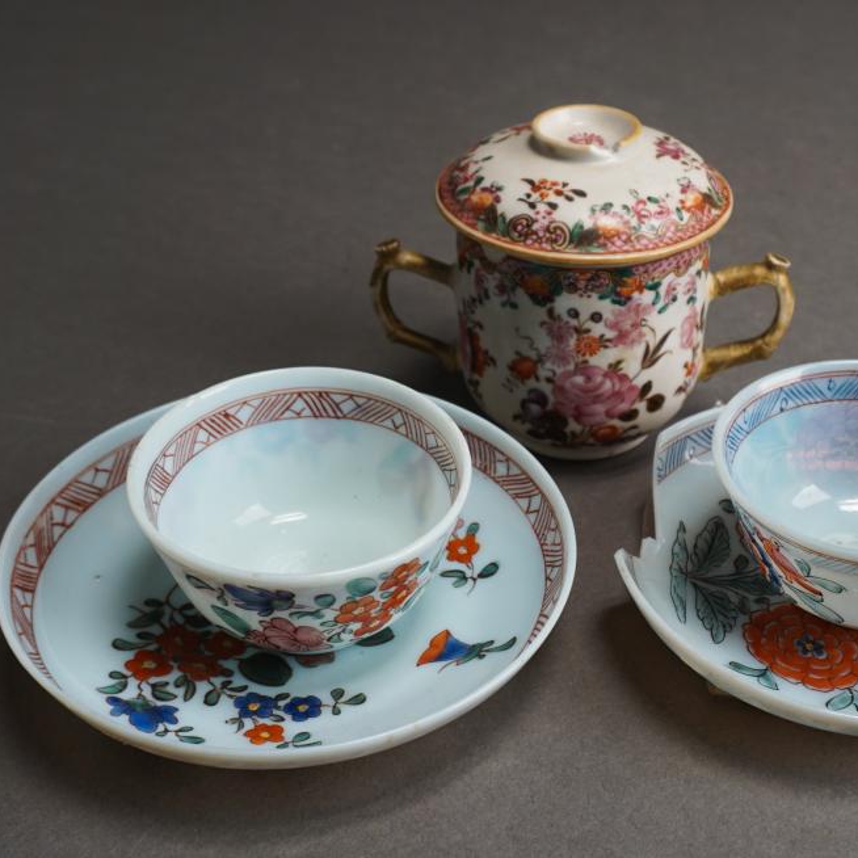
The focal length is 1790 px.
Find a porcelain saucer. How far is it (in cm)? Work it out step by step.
Position in the image: (245, 688)
Endpoints: (1, 629), (560, 613)
Size in pixels = √((560 - 1)² + (629 - 613)²) = 559 px
True size ≈ 12.5 cm
Distance = focal length · true size / size in pixels = 1790 · 12.5 / 559 = 40.0 cm
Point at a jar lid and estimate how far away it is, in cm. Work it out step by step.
Position in the image: (585, 189)
Endpoints: (438, 184), (730, 194)
Size in pixels = √((730 - 438)² + (194 - 184)²) = 292 px
True size ≈ 7.2 cm
Distance = focal length · true size / size in pixels = 1790 · 7.2 / 292 = 44.1 cm
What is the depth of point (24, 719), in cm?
40.0
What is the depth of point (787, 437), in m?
0.44
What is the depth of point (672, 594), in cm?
42.0
